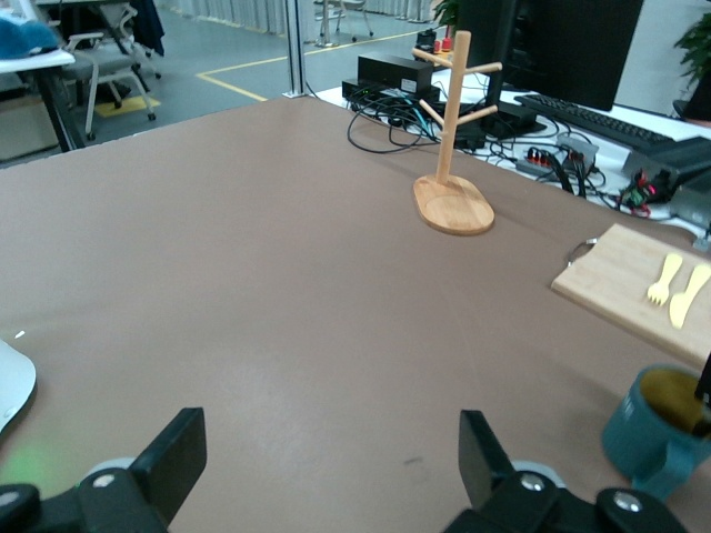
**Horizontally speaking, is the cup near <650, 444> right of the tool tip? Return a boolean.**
true

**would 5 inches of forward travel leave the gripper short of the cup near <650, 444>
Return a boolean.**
true

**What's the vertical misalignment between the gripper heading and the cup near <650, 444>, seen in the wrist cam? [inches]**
4.5 inches down

